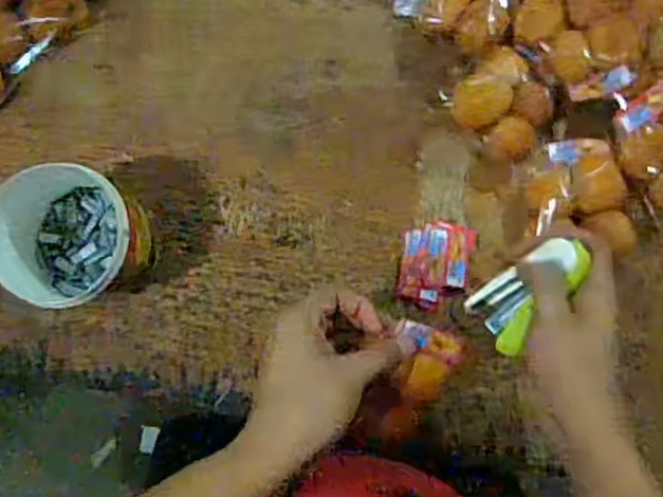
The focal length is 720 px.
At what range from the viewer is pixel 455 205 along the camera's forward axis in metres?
0.670

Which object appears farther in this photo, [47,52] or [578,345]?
[47,52]

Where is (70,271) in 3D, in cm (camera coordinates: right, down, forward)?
(-22.8, 2.0, 61.8)

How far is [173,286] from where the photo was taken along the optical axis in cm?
66.6

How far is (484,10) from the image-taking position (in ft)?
2.166

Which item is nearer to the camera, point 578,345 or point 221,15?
point 578,345

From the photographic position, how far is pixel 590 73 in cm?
64.1

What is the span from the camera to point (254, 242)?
0.672 m

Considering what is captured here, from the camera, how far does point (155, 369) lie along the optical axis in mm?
653

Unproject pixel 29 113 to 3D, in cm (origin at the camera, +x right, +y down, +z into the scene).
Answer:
(-28.8, -12.9, 67.3)

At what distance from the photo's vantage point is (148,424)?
640mm

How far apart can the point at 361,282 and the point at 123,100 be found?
285 millimetres

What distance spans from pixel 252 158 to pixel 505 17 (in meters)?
0.262

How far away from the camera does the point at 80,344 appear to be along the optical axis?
0.651m

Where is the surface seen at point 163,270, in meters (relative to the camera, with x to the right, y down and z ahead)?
(-0.157, 0.020, 0.665)

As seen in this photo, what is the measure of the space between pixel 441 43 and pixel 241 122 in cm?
19.8

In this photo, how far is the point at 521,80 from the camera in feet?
2.150

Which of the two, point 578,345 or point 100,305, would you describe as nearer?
point 578,345

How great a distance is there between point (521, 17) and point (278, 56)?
22.3 centimetres

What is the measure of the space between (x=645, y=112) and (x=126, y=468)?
1.760 feet

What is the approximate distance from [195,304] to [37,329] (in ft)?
0.489
